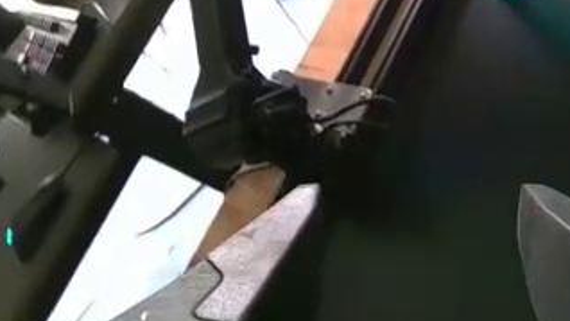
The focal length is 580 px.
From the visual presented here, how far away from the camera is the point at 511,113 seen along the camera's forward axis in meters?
0.474

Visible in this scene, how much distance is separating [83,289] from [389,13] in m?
0.586

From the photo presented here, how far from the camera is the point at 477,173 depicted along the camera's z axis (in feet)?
1.562

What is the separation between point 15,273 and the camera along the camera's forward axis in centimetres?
91.2

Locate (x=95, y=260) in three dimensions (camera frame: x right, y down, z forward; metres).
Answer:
(-0.265, 0.141, 0.902)

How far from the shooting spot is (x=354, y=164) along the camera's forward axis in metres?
0.578

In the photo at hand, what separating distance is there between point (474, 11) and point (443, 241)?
24.0cm

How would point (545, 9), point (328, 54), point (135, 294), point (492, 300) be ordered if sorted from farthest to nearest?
point (135, 294), point (328, 54), point (545, 9), point (492, 300)

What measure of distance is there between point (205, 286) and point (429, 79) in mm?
526

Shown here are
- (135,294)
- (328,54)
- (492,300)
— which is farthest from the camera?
(135,294)

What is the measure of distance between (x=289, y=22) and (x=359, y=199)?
2067 mm

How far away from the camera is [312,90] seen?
0.636 m

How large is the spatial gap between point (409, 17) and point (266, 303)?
0.574m

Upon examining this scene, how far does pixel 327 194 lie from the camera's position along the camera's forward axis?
585 mm

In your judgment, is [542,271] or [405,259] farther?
[405,259]

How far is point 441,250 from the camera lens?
18.58 inches

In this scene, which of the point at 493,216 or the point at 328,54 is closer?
the point at 493,216

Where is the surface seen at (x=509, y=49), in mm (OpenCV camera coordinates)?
(206, -101, 504)

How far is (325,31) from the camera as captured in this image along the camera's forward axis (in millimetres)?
720

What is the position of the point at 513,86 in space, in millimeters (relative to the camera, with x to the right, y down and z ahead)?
(201, -64, 485)

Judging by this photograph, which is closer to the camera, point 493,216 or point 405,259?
point 493,216

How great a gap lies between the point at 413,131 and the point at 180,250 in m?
0.390

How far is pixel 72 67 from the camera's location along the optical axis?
859 millimetres
